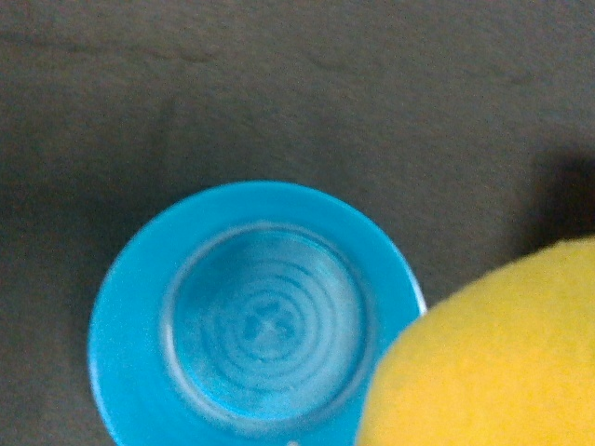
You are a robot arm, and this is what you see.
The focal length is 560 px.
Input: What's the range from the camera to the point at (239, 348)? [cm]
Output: 24.6 cm
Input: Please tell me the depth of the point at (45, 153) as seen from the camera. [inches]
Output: 9.8 in
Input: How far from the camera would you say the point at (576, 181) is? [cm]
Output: 24.3 cm
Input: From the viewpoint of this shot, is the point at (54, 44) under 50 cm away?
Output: yes
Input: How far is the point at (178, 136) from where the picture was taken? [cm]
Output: 24.7 cm
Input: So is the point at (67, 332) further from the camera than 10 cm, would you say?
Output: yes
